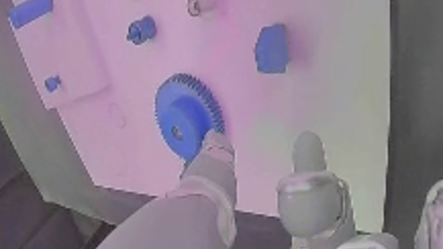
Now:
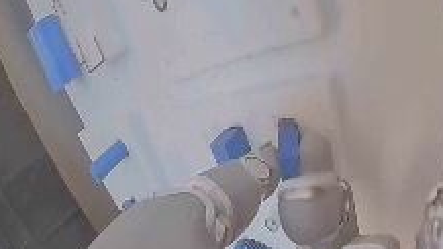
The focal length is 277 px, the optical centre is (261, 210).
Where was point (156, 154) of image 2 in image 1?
out of view
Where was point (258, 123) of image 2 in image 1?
out of view
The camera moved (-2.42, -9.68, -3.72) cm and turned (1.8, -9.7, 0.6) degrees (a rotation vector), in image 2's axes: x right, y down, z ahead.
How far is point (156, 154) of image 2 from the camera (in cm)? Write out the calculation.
Same point in image 1: out of view, so can't triangulate
Depth ≈ 24.2 cm
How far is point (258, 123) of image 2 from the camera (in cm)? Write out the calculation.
Same point in image 1: out of view, so can't triangulate
Depth ≈ 15.3 cm
